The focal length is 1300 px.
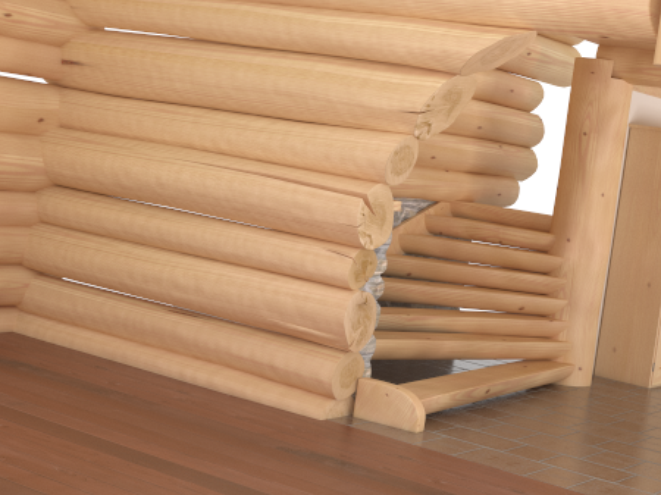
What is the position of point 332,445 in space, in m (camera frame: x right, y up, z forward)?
(0.02, -1.22, 8.22)

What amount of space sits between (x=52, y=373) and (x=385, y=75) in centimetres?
307

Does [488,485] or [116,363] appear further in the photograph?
[116,363]

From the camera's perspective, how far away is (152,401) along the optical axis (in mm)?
8821

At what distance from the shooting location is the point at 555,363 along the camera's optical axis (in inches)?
447

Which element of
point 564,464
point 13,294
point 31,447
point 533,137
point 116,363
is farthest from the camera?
point 533,137

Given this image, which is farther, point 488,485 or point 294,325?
point 294,325

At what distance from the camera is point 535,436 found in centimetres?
920

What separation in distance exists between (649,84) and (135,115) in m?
4.41

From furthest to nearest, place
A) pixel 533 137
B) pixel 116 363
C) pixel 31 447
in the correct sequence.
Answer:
pixel 533 137 → pixel 116 363 → pixel 31 447

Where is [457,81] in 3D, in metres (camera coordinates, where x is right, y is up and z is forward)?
(0.84, 1.11, 8.62)

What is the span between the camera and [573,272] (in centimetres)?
1143

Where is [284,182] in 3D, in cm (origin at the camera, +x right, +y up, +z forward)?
(-32, 45, 911)

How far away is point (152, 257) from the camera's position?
9922mm

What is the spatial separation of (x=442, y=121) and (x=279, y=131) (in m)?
1.22

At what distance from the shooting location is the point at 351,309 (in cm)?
881

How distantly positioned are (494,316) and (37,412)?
4.30 metres

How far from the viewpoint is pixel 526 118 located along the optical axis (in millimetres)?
12859

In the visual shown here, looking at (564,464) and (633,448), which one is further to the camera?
(633,448)

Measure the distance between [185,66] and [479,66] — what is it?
8.00 ft

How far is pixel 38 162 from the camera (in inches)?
412

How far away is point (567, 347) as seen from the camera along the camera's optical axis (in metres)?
11.4

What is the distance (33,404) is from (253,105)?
2.61m
